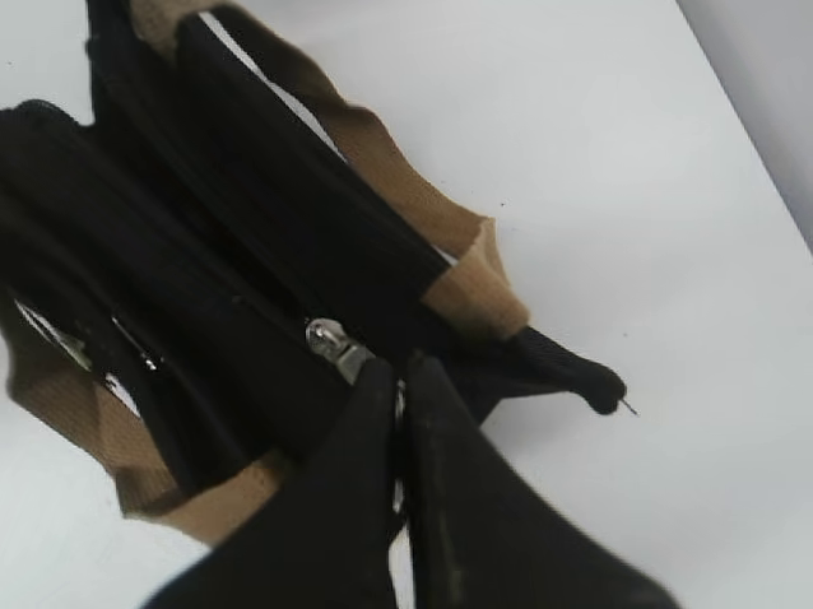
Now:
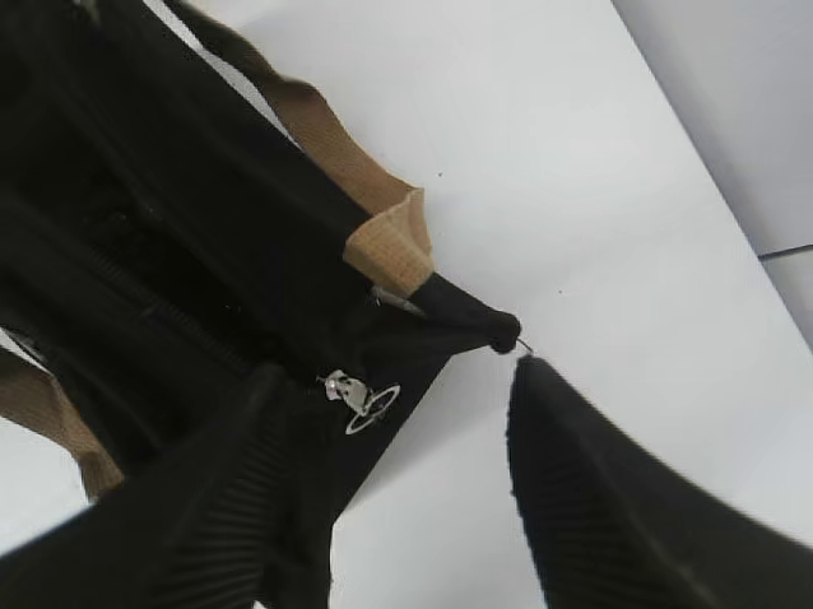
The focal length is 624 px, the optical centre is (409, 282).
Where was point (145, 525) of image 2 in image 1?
on the gripper
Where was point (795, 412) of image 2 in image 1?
out of view
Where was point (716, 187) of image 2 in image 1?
[788, 221]
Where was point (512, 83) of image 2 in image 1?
[576, 101]
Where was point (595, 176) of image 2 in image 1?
[659, 202]
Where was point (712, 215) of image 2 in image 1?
[783, 250]
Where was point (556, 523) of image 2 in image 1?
on the gripper
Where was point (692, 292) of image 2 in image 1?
[756, 330]
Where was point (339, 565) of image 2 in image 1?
hidden
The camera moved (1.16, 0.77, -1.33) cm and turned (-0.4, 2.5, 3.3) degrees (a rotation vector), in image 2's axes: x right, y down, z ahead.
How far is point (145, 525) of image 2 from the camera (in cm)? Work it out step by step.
Match in image 1: it moves with the camera, so can't triangulate
Depth by eye ≈ 6.9 cm
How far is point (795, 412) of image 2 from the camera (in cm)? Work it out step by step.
Match in image 1: out of view, so can't triangulate
Depth by eye ≈ 38.2 cm
